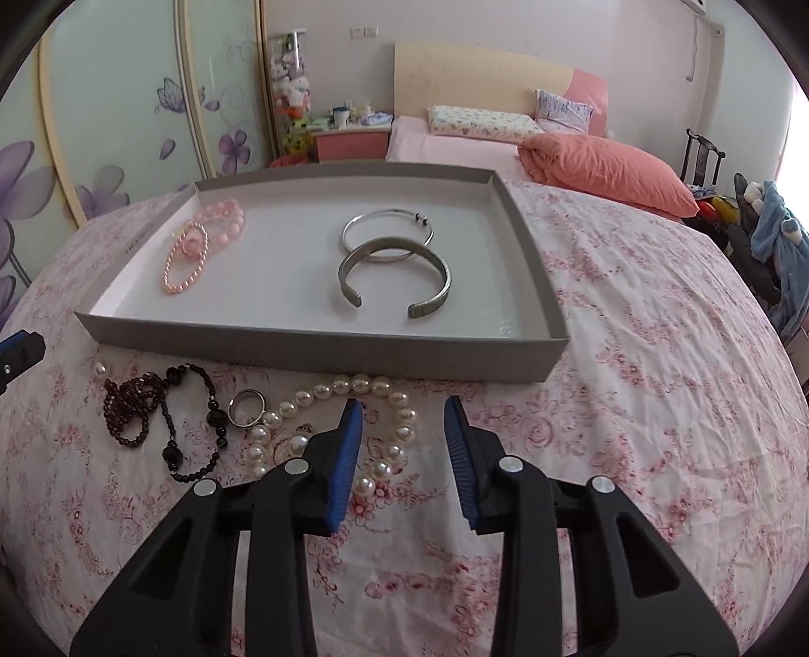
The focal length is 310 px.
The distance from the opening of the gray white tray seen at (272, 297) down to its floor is 32 millimetres.
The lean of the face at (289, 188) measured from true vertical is 40°.
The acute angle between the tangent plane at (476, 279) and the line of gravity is 90°.
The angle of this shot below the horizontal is 49°.
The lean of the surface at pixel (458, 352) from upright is 3°.
